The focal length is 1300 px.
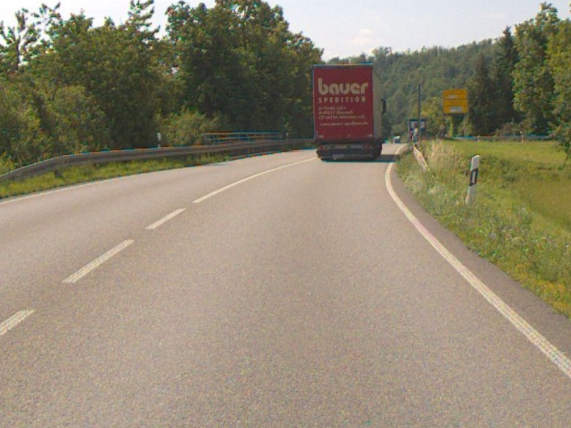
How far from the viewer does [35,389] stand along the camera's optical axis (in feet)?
24.0

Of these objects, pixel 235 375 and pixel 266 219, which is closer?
pixel 235 375

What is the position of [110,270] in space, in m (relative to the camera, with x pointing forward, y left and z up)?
(13.04, 1.74, -0.53)

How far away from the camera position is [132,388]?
7.36 metres

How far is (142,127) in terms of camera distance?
56549 mm

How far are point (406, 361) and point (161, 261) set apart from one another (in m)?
5.95

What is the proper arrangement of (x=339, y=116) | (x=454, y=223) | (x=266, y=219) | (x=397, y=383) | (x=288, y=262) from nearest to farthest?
1. (x=397, y=383)
2. (x=288, y=262)
3. (x=454, y=223)
4. (x=266, y=219)
5. (x=339, y=116)

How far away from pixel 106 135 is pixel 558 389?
45975mm

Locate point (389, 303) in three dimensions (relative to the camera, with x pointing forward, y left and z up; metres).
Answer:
(10.88, -0.87, -0.70)

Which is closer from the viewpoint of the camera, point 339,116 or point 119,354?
point 119,354

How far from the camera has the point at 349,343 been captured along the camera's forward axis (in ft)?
28.9

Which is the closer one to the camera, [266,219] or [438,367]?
[438,367]

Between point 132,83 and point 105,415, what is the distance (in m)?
47.7

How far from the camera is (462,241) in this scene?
1622 cm

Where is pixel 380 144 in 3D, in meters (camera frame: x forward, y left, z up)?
(65.52, -4.79, 3.31)

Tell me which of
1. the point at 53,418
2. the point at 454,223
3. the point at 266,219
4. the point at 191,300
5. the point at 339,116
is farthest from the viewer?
the point at 339,116

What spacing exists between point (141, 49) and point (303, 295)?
47.4 meters

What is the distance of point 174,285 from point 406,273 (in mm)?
2595

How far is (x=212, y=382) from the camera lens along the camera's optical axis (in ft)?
24.9

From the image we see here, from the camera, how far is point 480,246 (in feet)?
50.9

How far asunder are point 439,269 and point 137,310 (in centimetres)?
409

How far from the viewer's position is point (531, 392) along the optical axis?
7393mm

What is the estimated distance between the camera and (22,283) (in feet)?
39.3
